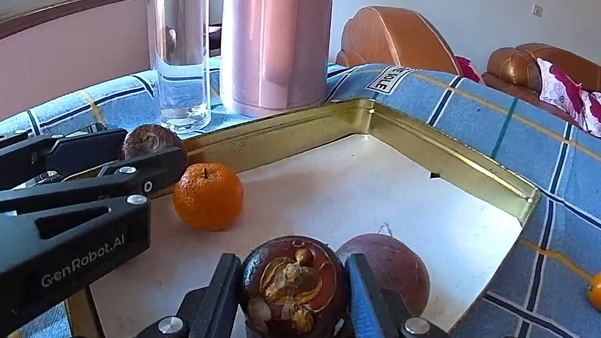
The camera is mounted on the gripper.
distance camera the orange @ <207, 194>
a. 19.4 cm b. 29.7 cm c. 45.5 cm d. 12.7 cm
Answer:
a.
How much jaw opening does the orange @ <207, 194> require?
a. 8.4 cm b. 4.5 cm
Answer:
b.
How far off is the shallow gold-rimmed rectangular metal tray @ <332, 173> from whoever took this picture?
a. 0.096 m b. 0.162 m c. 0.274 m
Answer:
c.
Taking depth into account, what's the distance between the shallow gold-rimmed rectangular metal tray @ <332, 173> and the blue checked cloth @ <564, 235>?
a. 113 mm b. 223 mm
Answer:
b.
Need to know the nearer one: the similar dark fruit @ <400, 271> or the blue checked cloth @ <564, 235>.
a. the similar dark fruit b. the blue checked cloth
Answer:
a.
